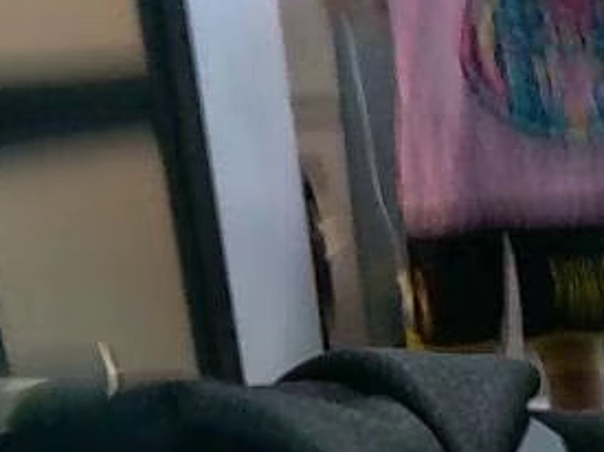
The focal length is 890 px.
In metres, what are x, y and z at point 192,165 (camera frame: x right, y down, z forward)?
(-0.137, -0.074, 1.146)

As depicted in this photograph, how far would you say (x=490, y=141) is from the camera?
48.84 inches

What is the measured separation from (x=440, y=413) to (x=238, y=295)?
1.118 m

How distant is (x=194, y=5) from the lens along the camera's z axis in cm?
116.2

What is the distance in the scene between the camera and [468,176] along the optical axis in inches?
49.38

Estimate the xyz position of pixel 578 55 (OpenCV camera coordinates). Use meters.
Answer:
(0.377, -0.229, 1.215)

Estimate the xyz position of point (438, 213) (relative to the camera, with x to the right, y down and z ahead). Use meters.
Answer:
(0.197, -0.016, 1.278)

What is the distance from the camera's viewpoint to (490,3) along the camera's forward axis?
1.238 m

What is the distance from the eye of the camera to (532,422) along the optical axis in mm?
95

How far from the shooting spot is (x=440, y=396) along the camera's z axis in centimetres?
9.1

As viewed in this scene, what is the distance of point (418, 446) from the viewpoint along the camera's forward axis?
0.082m

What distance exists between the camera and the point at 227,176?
1.192 meters

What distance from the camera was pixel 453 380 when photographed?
0.094m
